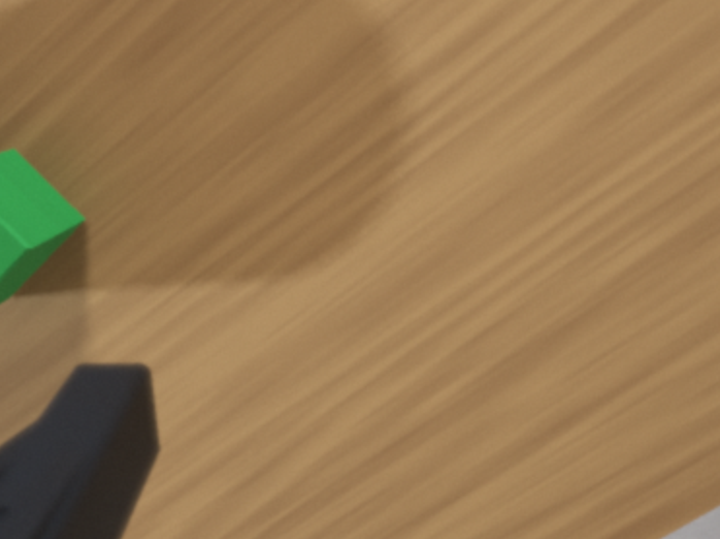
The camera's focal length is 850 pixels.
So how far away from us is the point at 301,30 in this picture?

~224 millimeters.

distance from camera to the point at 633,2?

~209 millimeters.

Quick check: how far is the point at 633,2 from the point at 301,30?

~85 millimeters.

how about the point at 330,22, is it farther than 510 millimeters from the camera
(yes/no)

No.

